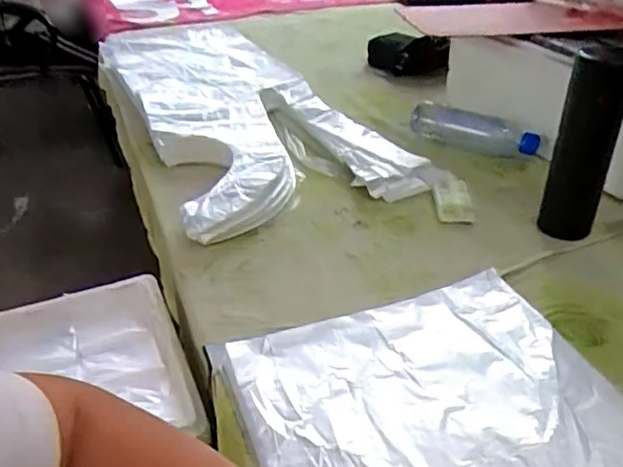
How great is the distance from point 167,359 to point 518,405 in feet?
1.198

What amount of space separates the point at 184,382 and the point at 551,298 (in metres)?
0.403

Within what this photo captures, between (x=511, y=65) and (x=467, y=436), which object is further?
(x=511, y=65)

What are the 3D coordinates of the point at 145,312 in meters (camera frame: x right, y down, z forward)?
(-0.195, 0.093, 0.715)

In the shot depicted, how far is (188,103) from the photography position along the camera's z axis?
3.556ft

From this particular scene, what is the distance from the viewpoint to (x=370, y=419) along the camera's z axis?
0.506 metres

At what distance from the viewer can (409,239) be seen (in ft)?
2.456

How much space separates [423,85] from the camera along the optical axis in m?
1.253

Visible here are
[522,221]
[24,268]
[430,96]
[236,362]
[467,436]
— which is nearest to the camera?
[467,436]

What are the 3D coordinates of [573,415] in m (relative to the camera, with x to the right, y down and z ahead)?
(0.217, 0.151, 0.502)

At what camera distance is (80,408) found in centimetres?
34.0

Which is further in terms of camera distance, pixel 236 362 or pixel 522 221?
pixel 522 221

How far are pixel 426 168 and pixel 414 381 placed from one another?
1.376 feet

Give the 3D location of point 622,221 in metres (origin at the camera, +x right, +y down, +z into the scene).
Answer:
(0.392, -0.015, 0.765)

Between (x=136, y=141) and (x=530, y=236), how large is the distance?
2.260 feet

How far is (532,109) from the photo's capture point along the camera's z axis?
1045mm

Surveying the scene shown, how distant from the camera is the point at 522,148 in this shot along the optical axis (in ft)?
3.092

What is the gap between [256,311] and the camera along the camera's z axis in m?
0.655

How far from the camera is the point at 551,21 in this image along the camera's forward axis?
1195 mm

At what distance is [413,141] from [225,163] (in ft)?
1.133

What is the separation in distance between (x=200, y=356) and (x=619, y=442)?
38.9 centimetres

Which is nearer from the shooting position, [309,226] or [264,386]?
[264,386]

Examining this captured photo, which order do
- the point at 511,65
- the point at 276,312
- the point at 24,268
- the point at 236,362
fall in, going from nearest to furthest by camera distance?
the point at 236,362 → the point at 276,312 → the point at 511,65 → the point at 24,268
